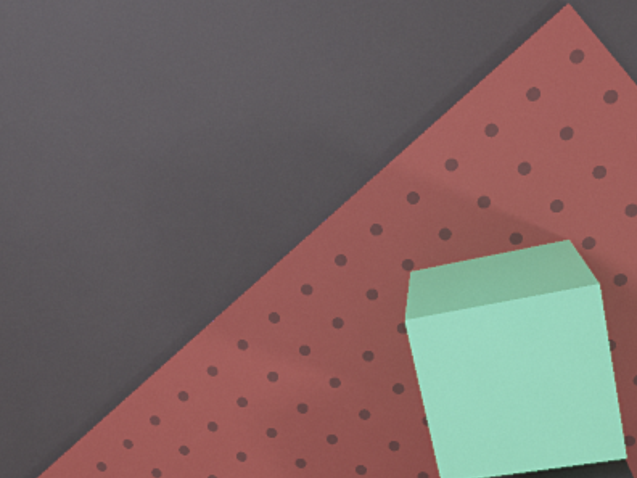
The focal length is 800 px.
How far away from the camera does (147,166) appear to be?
0.943ft

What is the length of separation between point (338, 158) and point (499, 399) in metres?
0.10

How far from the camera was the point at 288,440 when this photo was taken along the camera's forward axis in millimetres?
301

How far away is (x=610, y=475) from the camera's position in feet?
0.84

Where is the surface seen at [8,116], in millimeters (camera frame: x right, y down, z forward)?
(-112, -44, 291)

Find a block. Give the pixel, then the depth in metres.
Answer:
(513, 362), 0.227 metres

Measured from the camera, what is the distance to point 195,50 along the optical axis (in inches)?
10.87

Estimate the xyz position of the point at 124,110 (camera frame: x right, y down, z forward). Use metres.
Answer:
(-0.068, -0.045, 0.284)

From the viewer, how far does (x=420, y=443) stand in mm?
294

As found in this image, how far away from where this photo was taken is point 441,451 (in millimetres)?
236

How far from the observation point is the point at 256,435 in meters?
0.30

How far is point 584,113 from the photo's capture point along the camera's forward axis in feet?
0.86
